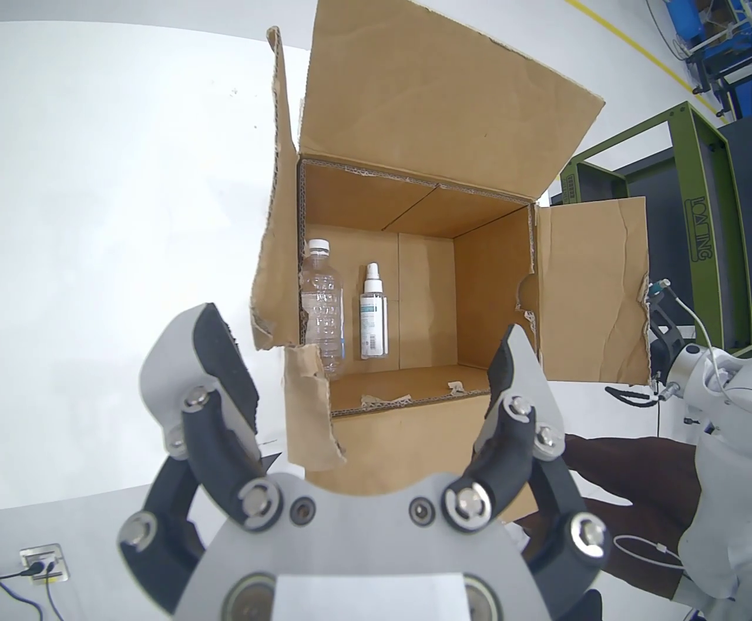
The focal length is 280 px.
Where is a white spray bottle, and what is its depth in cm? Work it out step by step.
Position in the image: (373, 314)
Opposite edges: (372, 262), (374, 357)
Apparent size = √((374 - 372)² + (357 - 262)²) = 95 px
Actual size ≈ 13.9 cm
Distance from the camera = focal length × actual size / apparent size = 280 × 13.9 / 95 = 41.0 cm
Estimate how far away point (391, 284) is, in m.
0.452
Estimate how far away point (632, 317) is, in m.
0.331
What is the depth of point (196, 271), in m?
0.352
